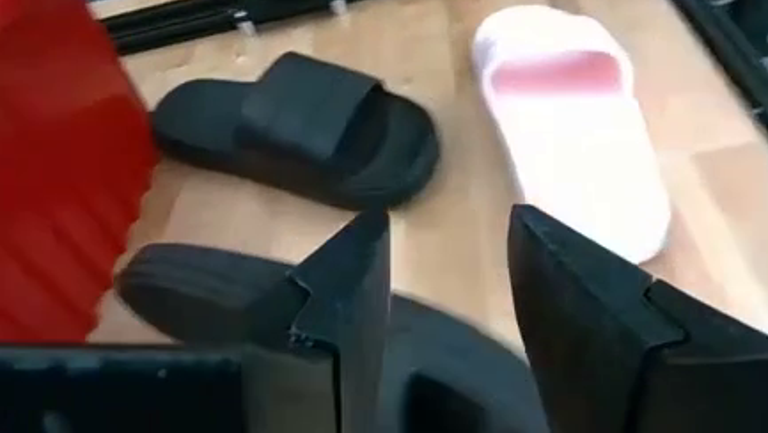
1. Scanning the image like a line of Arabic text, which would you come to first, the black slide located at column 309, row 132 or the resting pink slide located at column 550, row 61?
the resting pink slide
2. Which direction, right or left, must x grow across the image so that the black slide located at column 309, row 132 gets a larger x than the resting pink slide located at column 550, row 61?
left
